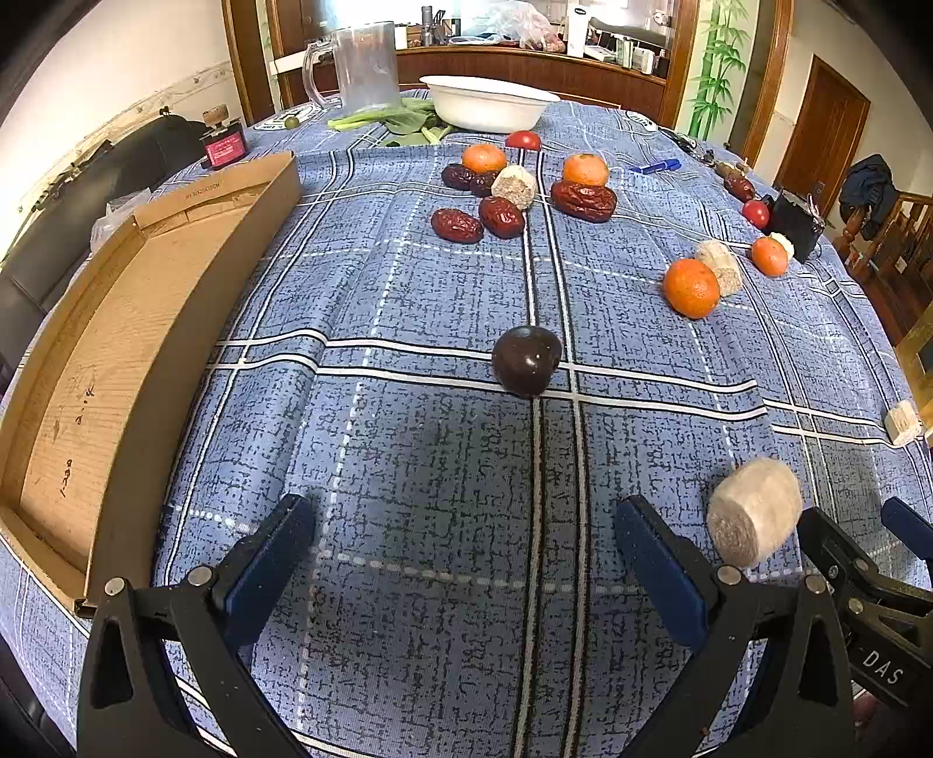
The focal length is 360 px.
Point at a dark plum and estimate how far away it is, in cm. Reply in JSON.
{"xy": [526, 360], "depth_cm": 12.4}
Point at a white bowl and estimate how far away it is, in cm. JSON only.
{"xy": [487, 102], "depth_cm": 26.0}
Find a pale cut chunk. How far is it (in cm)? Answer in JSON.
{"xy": [754, 511], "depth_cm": 8.1}
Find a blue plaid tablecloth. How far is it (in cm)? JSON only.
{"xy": [409, 292], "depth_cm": 16.6}
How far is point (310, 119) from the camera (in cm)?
39.7
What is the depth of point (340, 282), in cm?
16.9
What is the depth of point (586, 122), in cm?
35.7
